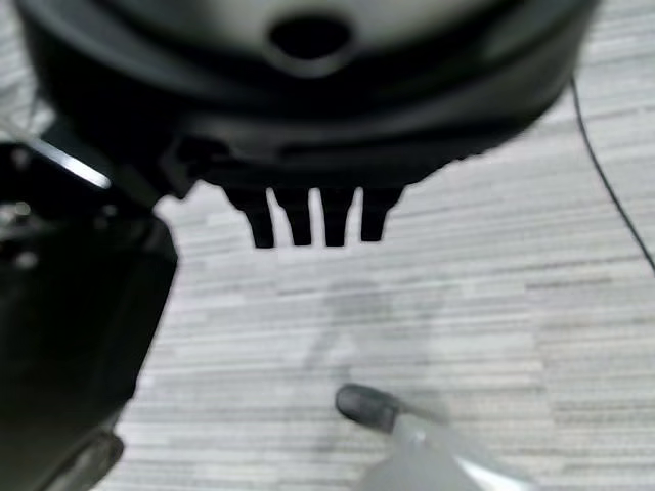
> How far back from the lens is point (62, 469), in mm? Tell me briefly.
Somewhere near 65 millimetres.
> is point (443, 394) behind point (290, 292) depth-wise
No.
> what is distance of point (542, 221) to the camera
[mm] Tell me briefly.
Somewhere near 576 millimetres.
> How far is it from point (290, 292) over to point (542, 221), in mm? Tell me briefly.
About 511 millimetres.
